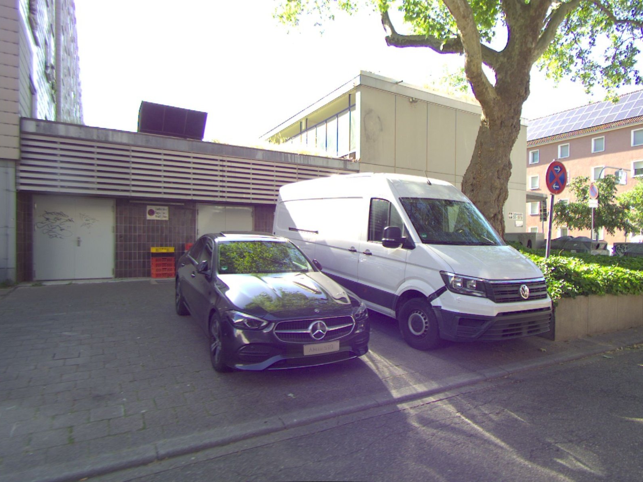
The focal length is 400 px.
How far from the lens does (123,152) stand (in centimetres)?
1068

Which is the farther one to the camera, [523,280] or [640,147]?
[640,147]

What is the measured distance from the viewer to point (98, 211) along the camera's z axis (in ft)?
36.7

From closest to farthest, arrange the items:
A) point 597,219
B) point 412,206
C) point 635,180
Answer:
point 412,206 < point 597,219 < point 635,180

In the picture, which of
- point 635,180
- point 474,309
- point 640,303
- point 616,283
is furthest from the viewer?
point 635,180

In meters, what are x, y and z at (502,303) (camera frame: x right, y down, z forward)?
(2.26, 0.74, 4.92)

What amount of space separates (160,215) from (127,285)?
9.93ft

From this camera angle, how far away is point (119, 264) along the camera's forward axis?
11461 mm

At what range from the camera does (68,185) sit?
35.1 feet

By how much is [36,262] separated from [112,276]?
1812 millimetres

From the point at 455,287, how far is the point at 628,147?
4236 centimetres

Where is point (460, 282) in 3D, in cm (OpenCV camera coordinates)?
(180, 52, 510)

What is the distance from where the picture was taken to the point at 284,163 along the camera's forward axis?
13.1m

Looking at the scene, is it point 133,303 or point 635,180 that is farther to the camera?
point 635,180

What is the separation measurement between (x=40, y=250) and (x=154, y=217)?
2928 millimetres

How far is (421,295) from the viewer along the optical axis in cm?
550

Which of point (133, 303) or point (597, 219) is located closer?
point (133, 303)

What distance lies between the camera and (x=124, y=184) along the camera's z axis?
1070 cm

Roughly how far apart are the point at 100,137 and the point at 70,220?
2.38 metres

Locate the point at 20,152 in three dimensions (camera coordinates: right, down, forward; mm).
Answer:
(-7241, -2040, 9608)

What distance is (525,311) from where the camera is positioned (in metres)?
5.12

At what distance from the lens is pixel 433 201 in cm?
620

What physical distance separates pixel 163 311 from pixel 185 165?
628cm
